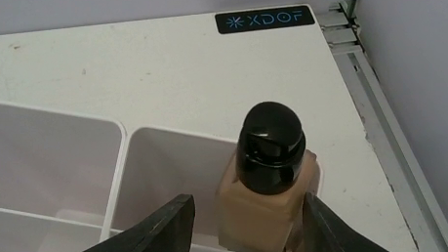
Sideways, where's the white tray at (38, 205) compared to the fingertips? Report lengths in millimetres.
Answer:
left 157 millimetres
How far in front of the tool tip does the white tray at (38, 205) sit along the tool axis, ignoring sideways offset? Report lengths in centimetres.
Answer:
approx. 6.7 centimetres
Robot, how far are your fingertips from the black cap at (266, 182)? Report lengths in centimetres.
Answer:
approx. 2.3 centimetres
